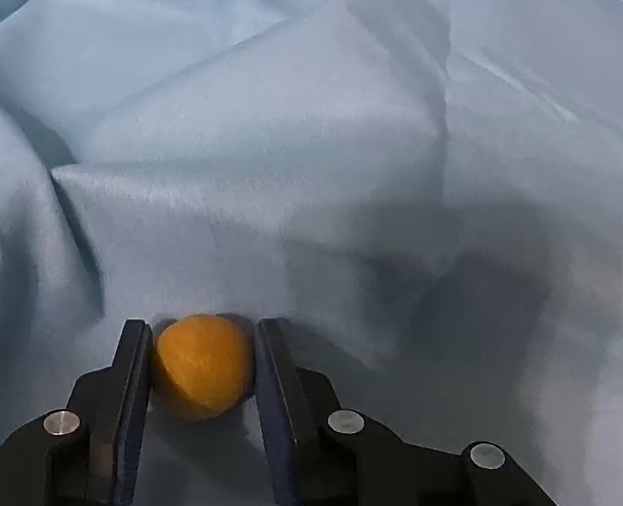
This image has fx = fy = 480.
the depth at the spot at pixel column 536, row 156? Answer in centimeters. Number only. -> 15
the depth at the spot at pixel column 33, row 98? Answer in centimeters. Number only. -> 16
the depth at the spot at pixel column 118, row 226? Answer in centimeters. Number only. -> 12
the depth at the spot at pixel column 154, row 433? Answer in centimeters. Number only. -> 11
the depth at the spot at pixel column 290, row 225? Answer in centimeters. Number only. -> 11
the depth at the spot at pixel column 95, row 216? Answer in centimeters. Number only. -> 12
